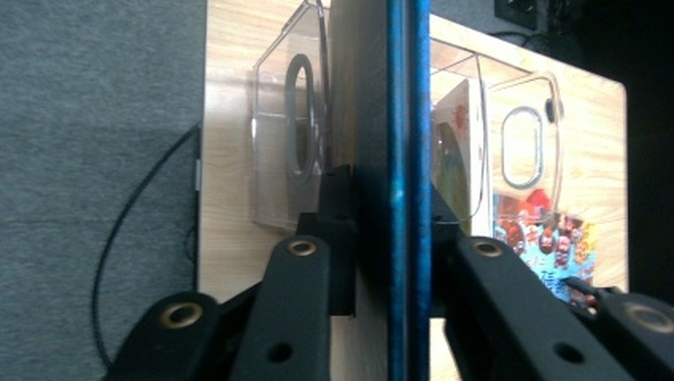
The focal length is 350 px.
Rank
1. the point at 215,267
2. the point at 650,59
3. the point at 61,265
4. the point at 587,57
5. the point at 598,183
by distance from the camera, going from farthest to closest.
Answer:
the point at 587,57, the point at 650,59, the point at 61,265, the point at 598,183, the point at 215,267

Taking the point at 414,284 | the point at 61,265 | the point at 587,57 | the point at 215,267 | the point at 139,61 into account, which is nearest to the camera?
the point at 414,284

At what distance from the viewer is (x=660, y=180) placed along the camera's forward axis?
1081 mm

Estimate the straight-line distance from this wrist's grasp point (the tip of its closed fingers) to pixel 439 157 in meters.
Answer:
0.25

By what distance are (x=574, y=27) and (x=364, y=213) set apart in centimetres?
197.9

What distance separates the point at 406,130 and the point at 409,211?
0.053ft

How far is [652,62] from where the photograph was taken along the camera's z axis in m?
1.20

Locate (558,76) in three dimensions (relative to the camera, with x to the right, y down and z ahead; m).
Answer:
(0.376, -0.193, 0.580)

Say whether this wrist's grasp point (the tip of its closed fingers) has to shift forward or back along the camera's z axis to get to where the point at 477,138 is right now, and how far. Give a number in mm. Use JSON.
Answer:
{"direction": "forward", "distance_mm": 183}

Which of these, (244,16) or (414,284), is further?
(244,16)

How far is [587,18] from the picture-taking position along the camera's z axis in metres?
1.51

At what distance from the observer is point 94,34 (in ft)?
2.61

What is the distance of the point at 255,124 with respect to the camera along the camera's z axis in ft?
1.05

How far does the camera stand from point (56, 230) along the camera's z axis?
2.471 ft

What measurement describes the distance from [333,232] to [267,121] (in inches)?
10.32

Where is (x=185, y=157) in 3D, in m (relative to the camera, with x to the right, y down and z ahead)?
(-0.391, -0.084, 0.886)

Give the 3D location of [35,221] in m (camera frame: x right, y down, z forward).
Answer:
(-0.649, 0.067, 0.737)

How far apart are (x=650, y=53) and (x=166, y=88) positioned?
5.221ft

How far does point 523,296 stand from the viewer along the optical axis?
0.06m

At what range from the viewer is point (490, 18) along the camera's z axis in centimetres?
153.0

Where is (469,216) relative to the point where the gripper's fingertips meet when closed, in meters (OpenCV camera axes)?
(0.103, 0.020, 0.182)

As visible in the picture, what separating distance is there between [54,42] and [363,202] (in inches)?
38.46

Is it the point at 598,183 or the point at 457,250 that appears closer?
the point at 457,250

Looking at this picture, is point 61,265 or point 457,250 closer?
point 457,250

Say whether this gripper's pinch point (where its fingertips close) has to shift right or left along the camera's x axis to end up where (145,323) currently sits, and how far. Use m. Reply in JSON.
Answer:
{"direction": "left", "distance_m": 0.042}

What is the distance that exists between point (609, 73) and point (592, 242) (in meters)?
1.13

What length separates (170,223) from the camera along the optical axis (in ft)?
2.84
